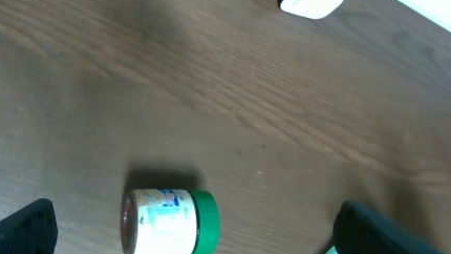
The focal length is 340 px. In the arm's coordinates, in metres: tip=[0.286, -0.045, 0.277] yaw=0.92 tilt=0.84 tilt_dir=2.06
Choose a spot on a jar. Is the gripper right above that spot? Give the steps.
Jar: pixel (171, 224)
Where the gripper would land: (73, 201)
Offset right in the picture ~ 0.080 m
Offset up in the picture ~ -0.018 m
Picture right, in the arm's axes = (cos(yaw), sin(yaw)) = (cos(0.92), sin(0.92)) = (0.606, 0.796)
Picture up, in the arm's axes = (-sin(yaw), cos(yaw)) = (-0.796, 0.606)
Move = offset right * picture right + offset up * picture up = 0.080 * (0.606, 0.796) + (-0.018) * (-0.796, 0.606) = (0.063, 0.053) m
Target = tip + move = (0.286, -0.045) + (0.063, 0.053) = (0.349, 0.008) m
Length of the move = sqrt(0.063**2 + 0.053**2) = 0.082 m
Lined up (within 0.02 m)? 0.082 >= 0.02, so no
